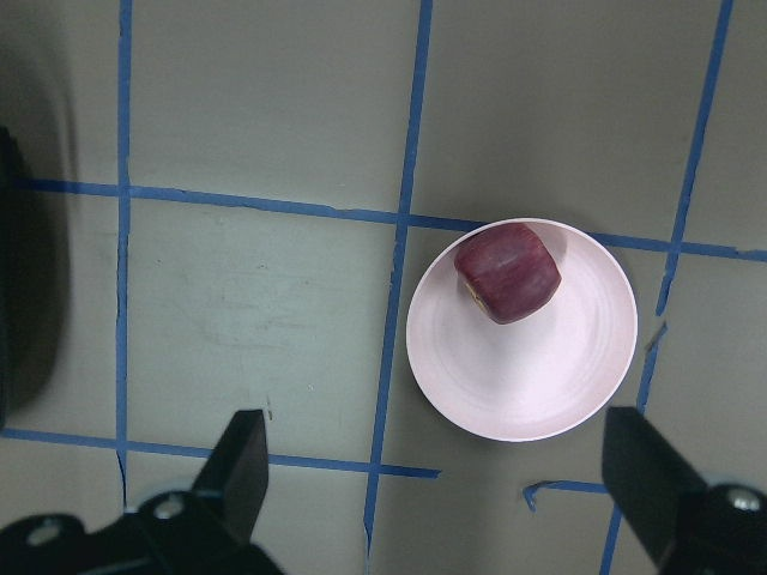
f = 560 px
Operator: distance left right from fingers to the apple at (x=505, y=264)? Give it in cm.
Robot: Around 6.6 centimetres right.
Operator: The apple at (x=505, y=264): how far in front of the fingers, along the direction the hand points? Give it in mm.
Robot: Estimated 265 millimetres.
